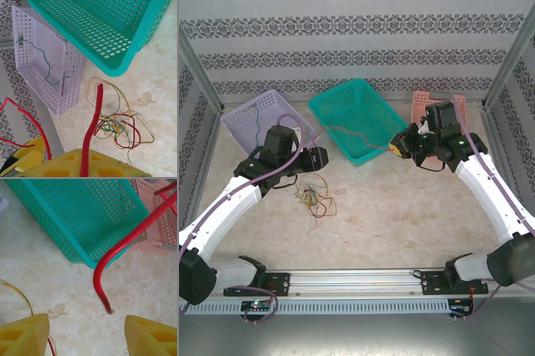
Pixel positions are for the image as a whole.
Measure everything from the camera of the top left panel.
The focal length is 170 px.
Hey, which is nearer the camera, pixel 112,21 or pixel 136,159? Answer in a sentence. -> Of pixel 112,21 and pixel 136,159, nearest the camera position is pixel 112,21.
Hey, which is nearer the camera, pixel 44,5 or pixel 123,64? Answer in a sentence. -> Of pixel 44,5 and pixel 123,64, nearest the camera position is pixel 123,64.
Hey, which is nearer the camera, pixel 116,88 or pixel 97,49? Answer in a sentence. -> Of pixel 116,88 and pixel 97,49, nearest the camera position is pixel 97,49.
Check whether the distance from the camera to pixel 22,67 exceeds 200 cm. -> no
Can you measure pixel 44,5 to pixel 22,67? Use centimetres. Answer in a sentence. -> In the real scene, pixel 44,5 and pixel 22,67 are separated by 36.7 cm, point to point.
